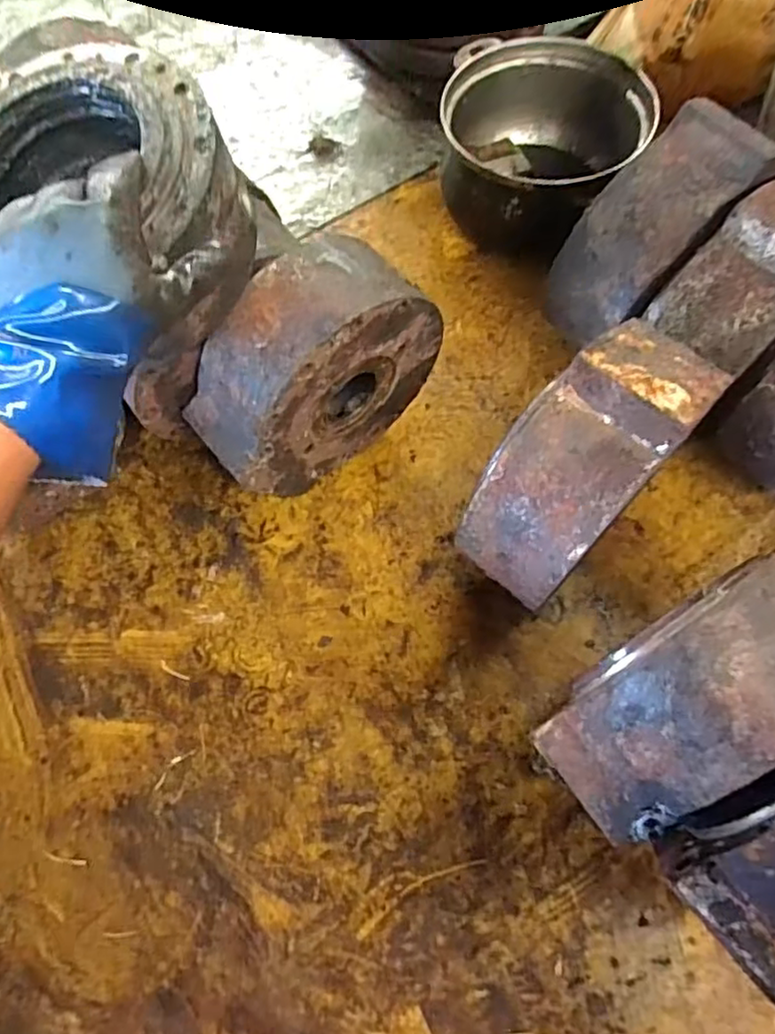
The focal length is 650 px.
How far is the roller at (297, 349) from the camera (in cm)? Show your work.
Edges: (400, 274), (216, 460)
Actual size ≈ 25.2 cm
Size in the image = √((400 − 216)² + (460 − 274)²) = 262 px
Depth = focal length × actual size ÷ size in the image = 650 × 25.2 ÷ 262 = 62.5 cm
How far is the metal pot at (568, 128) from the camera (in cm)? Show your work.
Edges: (439, 123), (660, 123)
Actual size ≈ 27.0 cm
Size in the image = 660 − 439 = 221 px
Depth = focal length × actual size ÷ size in the image = 650 × 27.0 ÷ 221 = 79.4 cm
